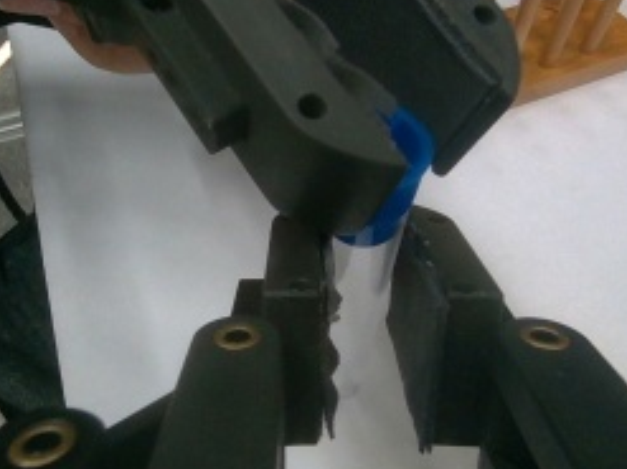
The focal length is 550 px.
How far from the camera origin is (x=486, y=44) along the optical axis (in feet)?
0.386

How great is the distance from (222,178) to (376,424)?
0.146m

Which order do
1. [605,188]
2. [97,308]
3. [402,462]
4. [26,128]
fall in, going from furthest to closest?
[26,128] > [605,188] > [97,308] > [402,462]

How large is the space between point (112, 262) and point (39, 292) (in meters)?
0.081

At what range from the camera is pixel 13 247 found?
328mm

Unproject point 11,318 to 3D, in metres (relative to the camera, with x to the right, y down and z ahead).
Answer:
(-0.168, 0.046, 0.303)

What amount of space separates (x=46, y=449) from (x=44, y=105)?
318 mm

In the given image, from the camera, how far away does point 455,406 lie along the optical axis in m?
0.080

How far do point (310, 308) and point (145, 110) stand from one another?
27.8 cm

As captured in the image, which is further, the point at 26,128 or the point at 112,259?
the point at 26,128

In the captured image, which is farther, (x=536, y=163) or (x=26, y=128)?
(x=26, y=128)

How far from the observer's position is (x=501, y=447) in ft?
0.248

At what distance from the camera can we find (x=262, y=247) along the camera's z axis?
0.865ft

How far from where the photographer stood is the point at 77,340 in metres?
0.238

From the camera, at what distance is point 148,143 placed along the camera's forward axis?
0.306 meters

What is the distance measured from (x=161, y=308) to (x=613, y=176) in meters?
0.236

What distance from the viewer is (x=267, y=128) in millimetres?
98

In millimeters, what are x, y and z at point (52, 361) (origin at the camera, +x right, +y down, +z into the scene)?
(-138, 67, 290)

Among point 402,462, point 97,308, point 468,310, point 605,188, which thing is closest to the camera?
point 468,310

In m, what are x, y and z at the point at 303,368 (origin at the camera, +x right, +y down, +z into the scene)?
(-0.001, 0.019, 0.078)

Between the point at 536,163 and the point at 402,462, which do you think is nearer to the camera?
the point at 402,462

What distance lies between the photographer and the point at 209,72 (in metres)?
0.103

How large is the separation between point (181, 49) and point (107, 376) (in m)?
0.167
